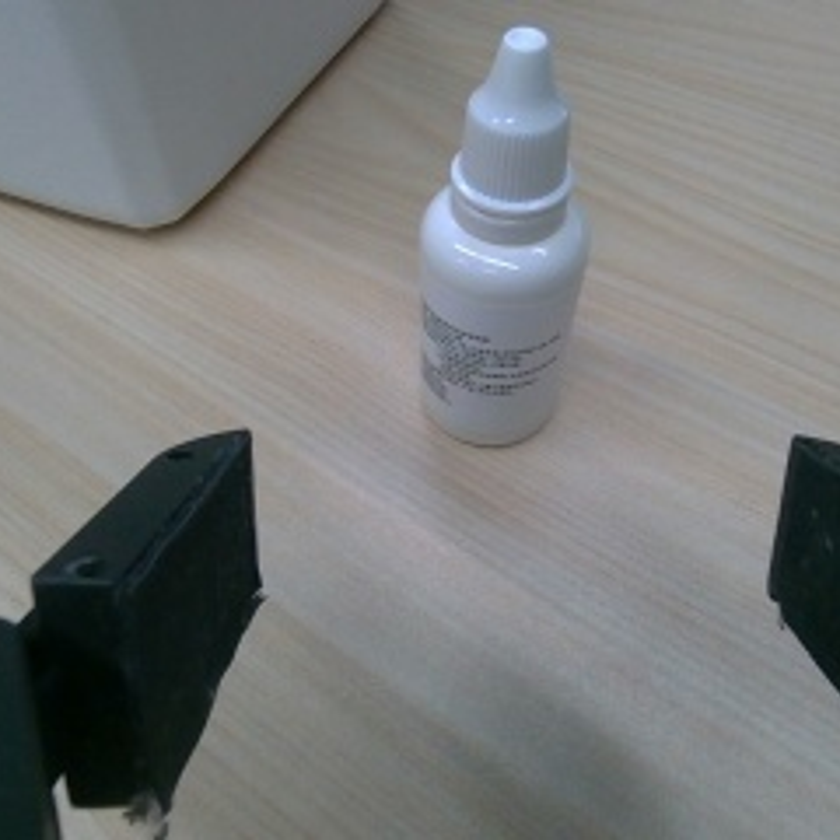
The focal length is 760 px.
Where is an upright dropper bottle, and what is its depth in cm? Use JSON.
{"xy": [502, 264], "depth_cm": 13.1}
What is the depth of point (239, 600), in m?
0.092
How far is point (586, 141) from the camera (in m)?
0.240
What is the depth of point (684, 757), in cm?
13.4
